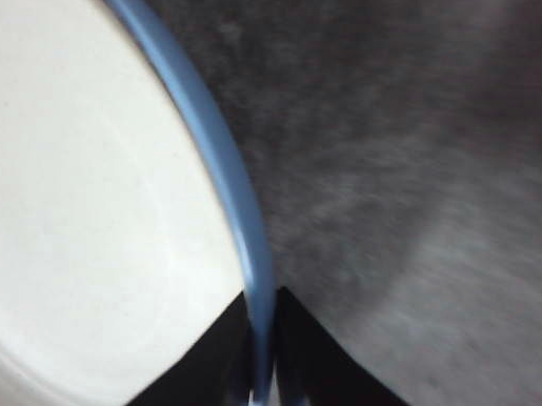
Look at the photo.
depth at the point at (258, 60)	6.4 in
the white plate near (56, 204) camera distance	6.6 in
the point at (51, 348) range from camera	7.6 in
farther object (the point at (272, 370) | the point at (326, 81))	the point at (326, 81)
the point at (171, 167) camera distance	5.4 in
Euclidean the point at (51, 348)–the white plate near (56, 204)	2.6 in
